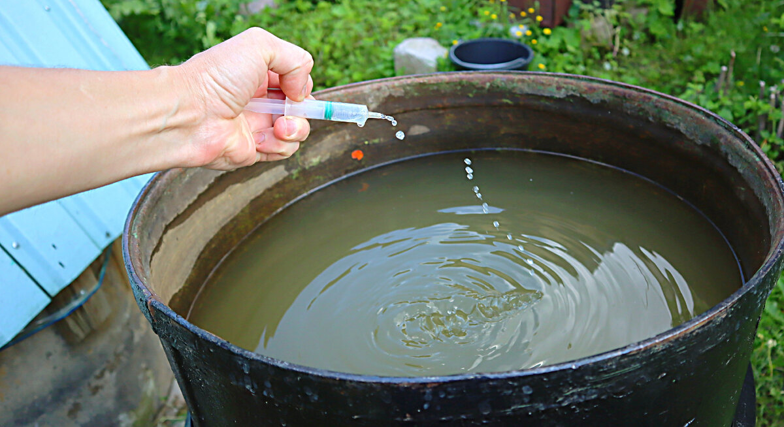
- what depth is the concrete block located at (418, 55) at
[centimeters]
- 307.0 cm.
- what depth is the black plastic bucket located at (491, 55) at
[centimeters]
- 297.5 cm.
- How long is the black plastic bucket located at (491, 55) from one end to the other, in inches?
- 11.4 in.
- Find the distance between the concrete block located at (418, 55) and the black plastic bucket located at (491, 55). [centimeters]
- 27.1 cm.
